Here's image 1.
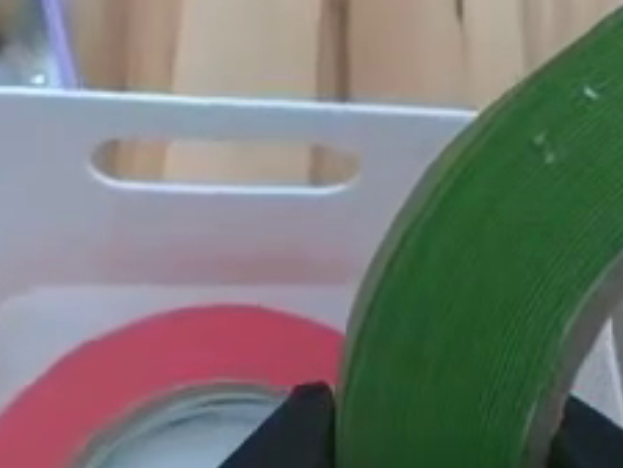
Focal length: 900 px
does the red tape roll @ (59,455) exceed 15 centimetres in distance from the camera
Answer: Yep
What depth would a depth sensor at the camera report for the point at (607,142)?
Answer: 8.5 centimetres
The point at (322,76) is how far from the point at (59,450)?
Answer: 14.2 centimetres
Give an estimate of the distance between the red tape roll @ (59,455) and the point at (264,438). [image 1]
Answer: 11.8 centimetres
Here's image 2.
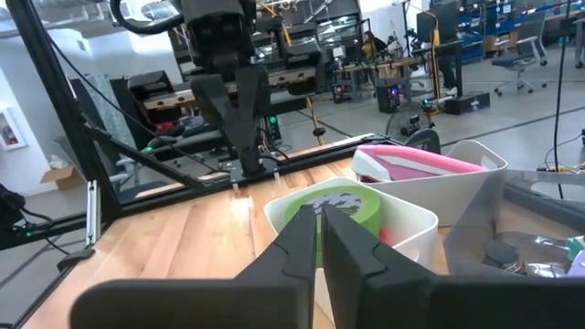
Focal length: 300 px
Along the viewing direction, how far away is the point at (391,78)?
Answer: 446.7 centimetres
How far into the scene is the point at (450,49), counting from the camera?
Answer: 384.4 centimetres
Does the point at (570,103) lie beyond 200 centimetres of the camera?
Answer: Yep
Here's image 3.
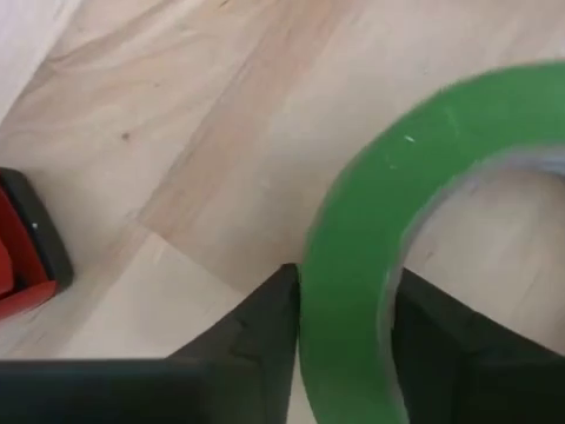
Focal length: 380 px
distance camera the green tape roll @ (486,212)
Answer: 10.5 centimetres
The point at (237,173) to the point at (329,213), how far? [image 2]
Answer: 71.4 centimetres
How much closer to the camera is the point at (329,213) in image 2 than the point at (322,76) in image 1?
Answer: 18.4 centimetres
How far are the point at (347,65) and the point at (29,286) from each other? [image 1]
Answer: 12.2 centimetres
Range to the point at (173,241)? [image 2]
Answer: 54.9 centimetres
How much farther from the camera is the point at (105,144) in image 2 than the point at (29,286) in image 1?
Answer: 46.3 centimetres
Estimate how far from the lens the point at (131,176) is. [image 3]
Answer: 11.0 centimetres
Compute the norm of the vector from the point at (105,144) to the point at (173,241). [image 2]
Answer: 31.4 centimetres
